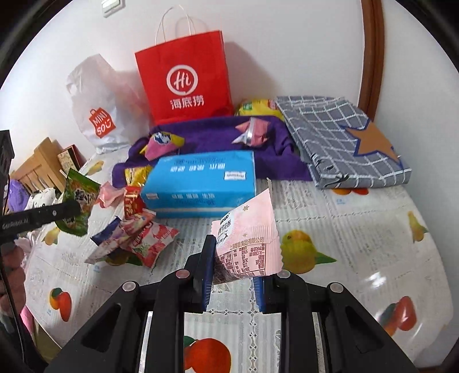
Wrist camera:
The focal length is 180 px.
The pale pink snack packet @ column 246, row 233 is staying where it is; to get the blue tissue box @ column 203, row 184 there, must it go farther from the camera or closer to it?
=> Closer
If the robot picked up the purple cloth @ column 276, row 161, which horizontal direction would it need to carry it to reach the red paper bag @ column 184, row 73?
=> Left
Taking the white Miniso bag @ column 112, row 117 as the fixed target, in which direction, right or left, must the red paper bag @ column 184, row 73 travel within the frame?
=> Left
